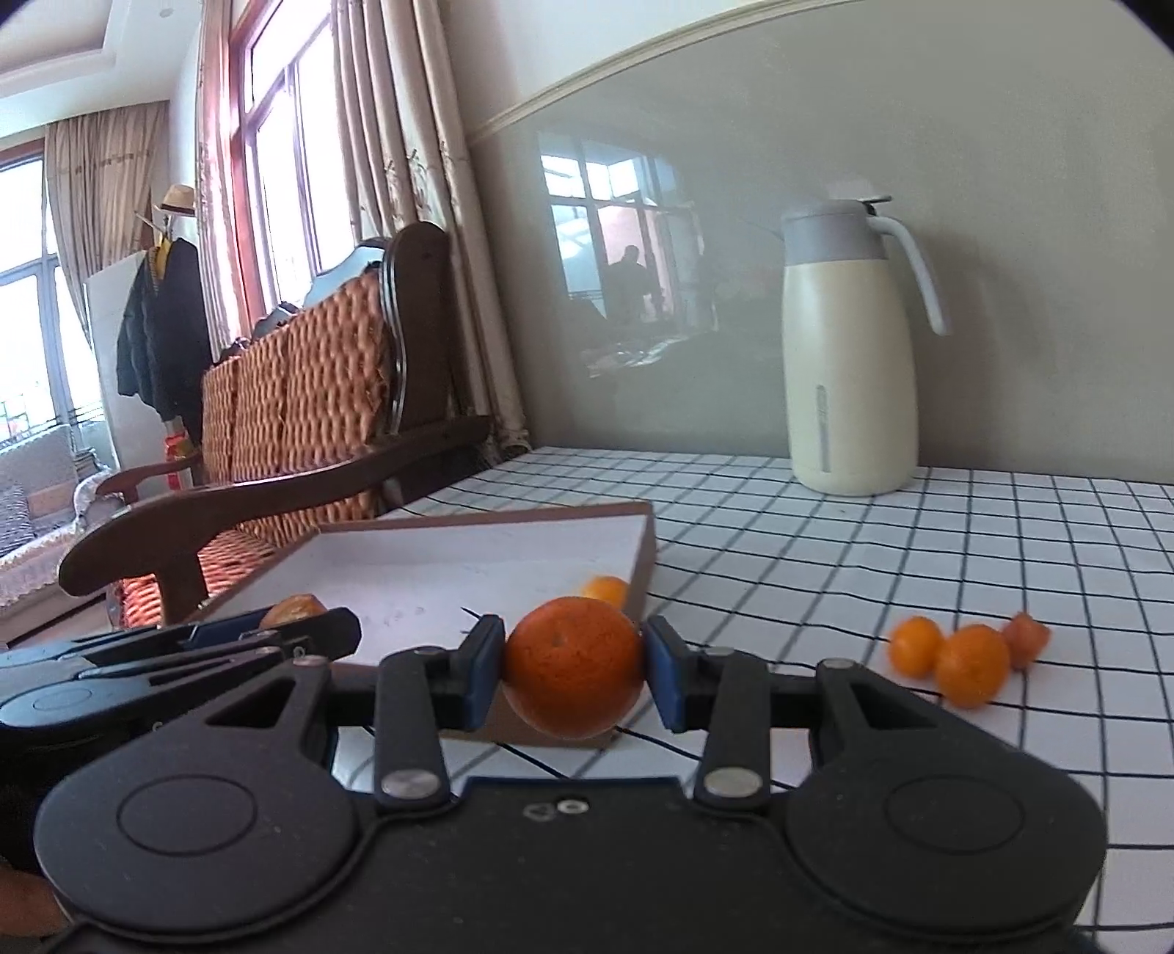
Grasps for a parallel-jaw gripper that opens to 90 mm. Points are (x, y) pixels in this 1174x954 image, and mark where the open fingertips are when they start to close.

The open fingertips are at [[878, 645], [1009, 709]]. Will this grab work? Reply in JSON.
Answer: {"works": true}

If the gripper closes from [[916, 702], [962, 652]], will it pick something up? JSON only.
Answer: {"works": true}

